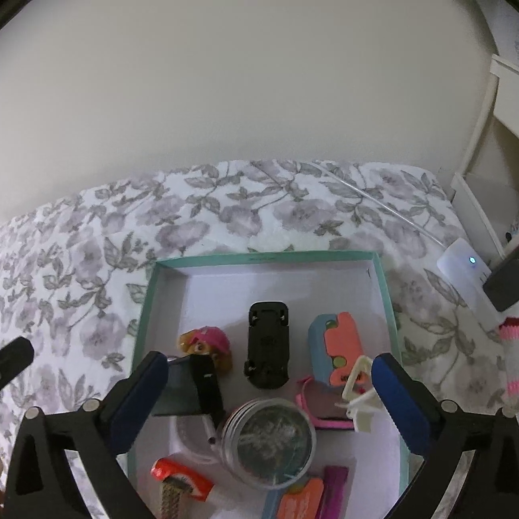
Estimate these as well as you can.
- At which pixel can you see a black toy car, and how far away, in inches? (Use missing if it's out of view.)
- (268, 345), 7.5 inches
- Locate a teal-rimmed white box with one point. (Use missing if it's out of view.)
- (264, 258)
- Can you see the red tube? Return a boolean.
- True
- Find a blue light and give the pixel. (Use missing if it's out of view.)
- (472, 260)
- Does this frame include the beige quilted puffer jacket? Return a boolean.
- False
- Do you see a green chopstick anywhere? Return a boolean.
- False
